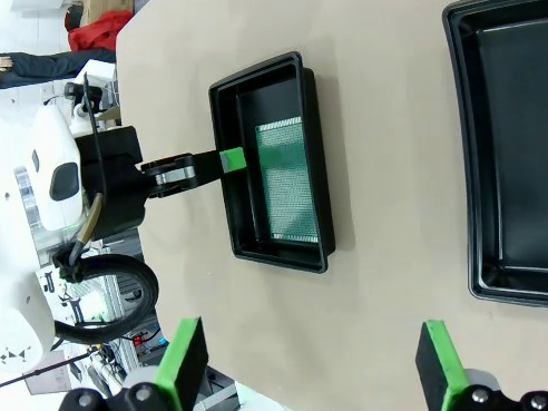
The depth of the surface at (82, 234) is 28cm.
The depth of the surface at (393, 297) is 32cm.
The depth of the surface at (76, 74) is 258cm.
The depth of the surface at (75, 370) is 232cm.
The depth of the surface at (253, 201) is 43cm.
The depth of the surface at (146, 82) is 59cm.
